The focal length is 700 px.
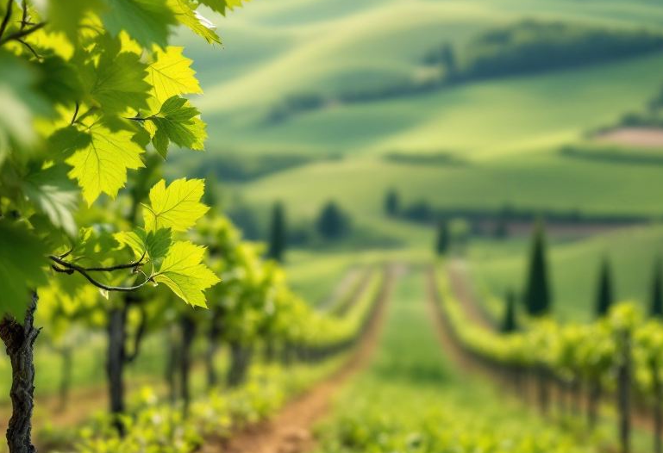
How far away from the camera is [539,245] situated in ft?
204

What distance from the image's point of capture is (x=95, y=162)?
2.80m

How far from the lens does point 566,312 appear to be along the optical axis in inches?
2930

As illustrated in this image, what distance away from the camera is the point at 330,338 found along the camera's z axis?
1669 inches

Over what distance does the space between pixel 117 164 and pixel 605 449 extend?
22.7 m

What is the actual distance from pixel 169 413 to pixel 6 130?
7181 millimetres

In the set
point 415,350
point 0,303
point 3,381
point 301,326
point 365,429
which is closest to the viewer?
point 0,303

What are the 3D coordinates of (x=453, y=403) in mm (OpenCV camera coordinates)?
(4282, 6243, 24279)

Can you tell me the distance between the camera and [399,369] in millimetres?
43922

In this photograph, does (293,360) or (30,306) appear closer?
(30,306)

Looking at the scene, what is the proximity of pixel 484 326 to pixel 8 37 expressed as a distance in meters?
65.0

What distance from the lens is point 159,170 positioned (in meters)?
9.37

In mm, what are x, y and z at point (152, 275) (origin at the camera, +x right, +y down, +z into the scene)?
(-750, 207, 2943)

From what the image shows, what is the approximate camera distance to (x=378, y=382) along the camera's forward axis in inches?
1262

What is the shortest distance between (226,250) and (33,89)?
11165mm

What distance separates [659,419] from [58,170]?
19.5 meters

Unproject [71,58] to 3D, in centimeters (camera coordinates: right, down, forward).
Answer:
(-94, -60, 259)

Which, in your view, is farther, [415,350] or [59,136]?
[415,350]

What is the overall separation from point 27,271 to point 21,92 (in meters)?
0.79

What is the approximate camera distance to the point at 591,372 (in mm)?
24689

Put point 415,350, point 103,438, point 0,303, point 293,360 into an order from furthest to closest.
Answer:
point 415,350 → point 293,360 → point 103,438 → point 0,303

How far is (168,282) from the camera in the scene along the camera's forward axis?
9.57ft
